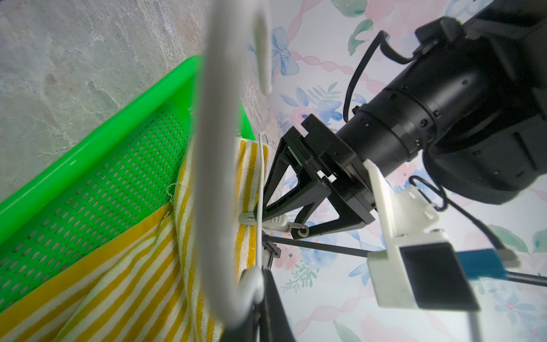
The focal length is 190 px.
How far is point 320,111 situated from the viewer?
73.1 centimetres

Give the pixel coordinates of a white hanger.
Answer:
(206,166)

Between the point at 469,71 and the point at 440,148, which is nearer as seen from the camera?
the point at 469,71

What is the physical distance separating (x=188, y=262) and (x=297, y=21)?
56.8cm

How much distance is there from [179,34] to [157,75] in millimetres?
87

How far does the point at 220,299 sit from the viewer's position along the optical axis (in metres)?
0.077

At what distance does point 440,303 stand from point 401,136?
0.332 feet

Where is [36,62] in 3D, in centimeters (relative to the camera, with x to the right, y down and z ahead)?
(-20.7, -9.4, 17.6)

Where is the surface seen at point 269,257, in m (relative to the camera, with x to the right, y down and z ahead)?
(0.026, 0.274, 0.652)

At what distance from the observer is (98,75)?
0.717 feet

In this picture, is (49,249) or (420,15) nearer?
(49,249)

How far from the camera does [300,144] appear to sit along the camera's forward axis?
0.540 ft

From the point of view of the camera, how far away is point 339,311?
56.8cm

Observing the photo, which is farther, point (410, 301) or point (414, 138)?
point (414, 138)

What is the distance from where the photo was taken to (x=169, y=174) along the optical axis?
0.295 metres

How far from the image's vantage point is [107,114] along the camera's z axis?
0.742 ft

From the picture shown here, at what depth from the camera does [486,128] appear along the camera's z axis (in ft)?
0.479

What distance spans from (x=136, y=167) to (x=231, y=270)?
0.743 feet
